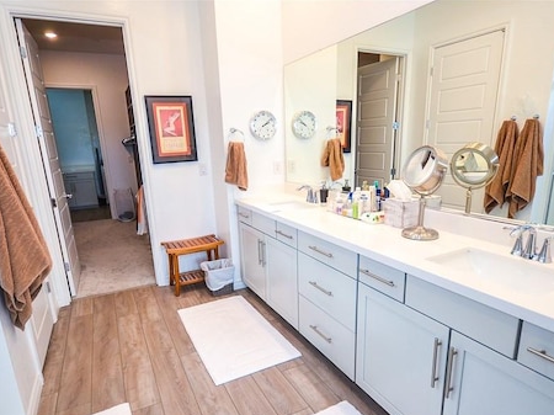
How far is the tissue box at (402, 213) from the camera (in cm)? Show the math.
Endpoints: (383, 213), (418, 213)
Physical size ≈ 19.6 cm
Size in the image = 418 − 383 = 35 px
Focal length ≈ 350 px
Depth = focal length × physical size / size in the image = 350 × 19.6 / 35 = 196.0 cm
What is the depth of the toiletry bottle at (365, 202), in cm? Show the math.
Endpoints: (368, 187), (366, 213)
Physical size ≈ 16.4 cm
Size in the image = √((368 − 366)² + (213 − 187)²) = 26 px
Depth = focal length × physical size / size in the image = 350 × 16.4 / 26 = 220.8 cm
